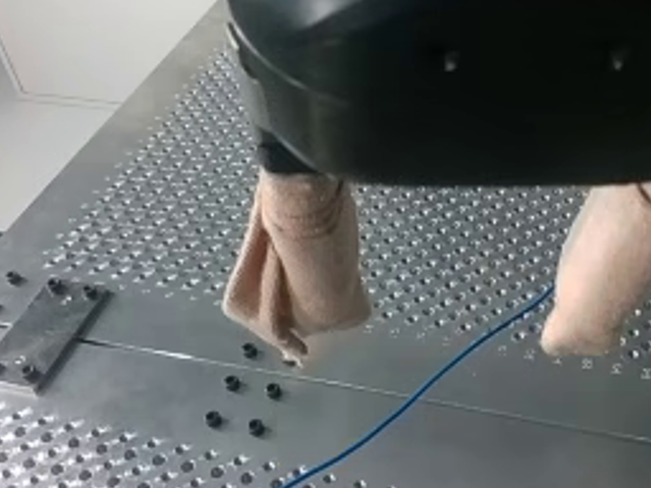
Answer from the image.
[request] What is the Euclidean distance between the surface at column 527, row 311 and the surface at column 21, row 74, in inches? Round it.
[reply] 86 in
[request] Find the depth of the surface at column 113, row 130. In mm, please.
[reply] 793 mm
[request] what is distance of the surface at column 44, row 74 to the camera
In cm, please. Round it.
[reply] 238 cm
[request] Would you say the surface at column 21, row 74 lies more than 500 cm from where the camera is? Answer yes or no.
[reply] no
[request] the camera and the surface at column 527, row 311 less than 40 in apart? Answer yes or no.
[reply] yes
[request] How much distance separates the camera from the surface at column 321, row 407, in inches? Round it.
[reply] 20 in
